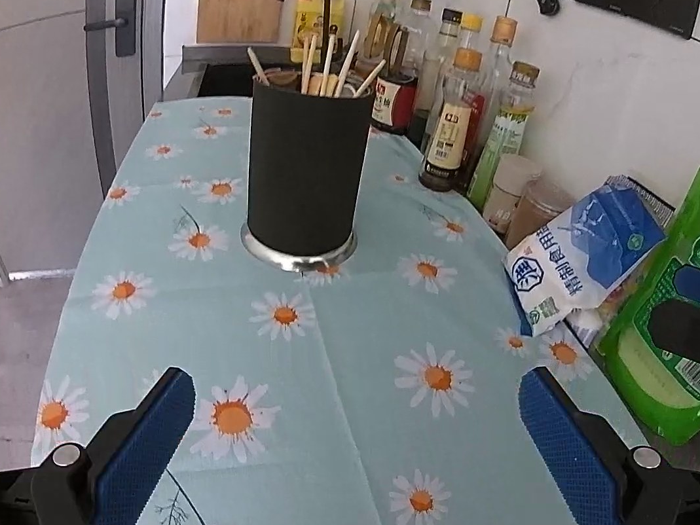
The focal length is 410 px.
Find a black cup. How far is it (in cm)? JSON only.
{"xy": [306, 169], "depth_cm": 32.4}
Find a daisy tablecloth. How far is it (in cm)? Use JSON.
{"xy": [332, 386], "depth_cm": 28.1}
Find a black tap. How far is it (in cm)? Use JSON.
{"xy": [327, 10], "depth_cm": 96.8}
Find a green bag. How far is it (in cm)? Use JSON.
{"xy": [645, 368], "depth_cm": 28.3}
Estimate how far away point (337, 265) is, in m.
0.389
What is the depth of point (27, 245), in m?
1.254
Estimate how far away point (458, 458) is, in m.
0.246
